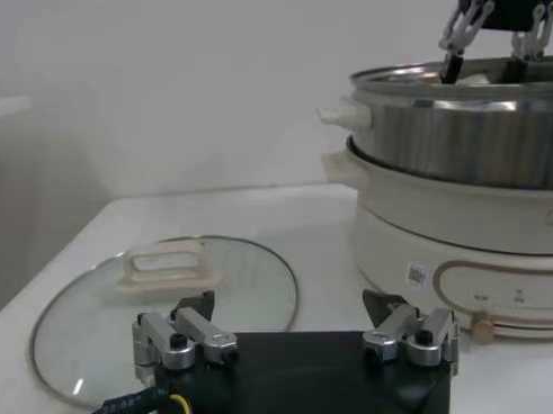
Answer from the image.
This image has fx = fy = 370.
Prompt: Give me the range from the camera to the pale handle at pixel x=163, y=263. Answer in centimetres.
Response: Roughly 40.7 centimetres from the viewpoint.

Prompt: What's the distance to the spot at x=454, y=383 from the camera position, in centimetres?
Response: I'd say 29.6 centimetres.

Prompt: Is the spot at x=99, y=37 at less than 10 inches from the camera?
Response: no

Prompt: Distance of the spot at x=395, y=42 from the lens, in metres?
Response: The camera is 0.626 metres from the spot at x=395, y=42.

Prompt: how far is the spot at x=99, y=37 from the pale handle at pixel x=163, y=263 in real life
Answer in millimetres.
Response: Looks like 431 millimetres.

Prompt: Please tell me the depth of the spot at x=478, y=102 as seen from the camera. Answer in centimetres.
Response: Close to 26.0 centimetres.

